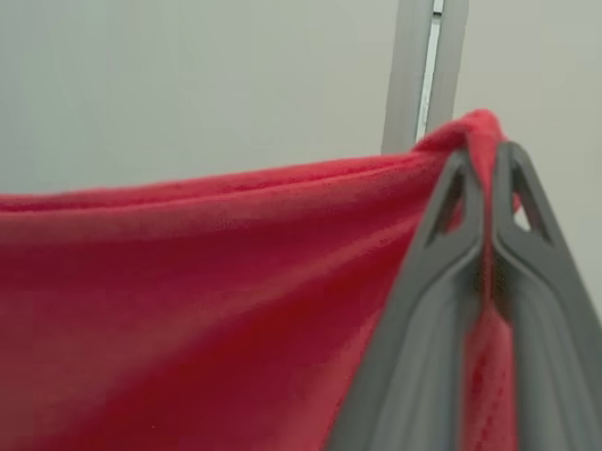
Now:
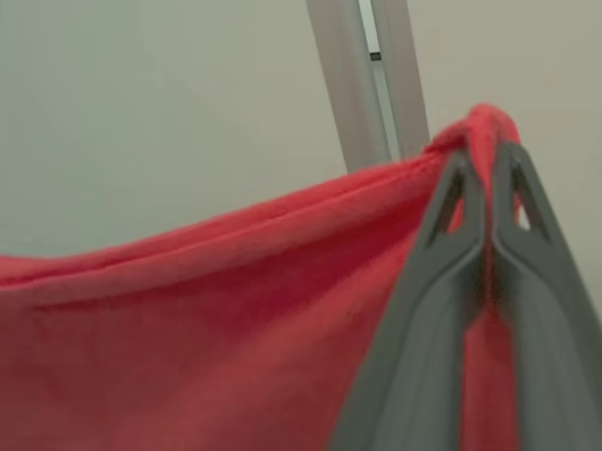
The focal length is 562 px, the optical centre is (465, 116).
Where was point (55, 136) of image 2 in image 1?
[171, 149]
